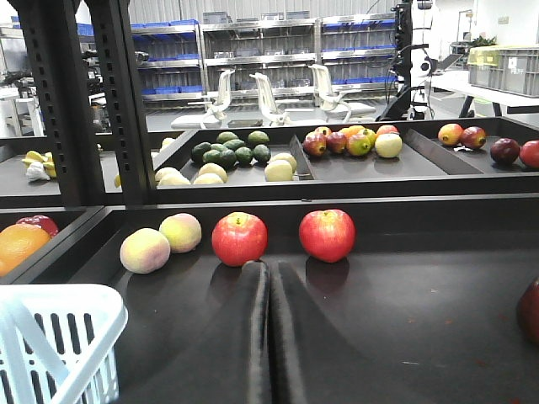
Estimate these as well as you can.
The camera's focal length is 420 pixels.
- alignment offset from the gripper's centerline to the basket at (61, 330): left 20 cm and down 21 cm
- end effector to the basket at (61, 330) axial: 23 cm
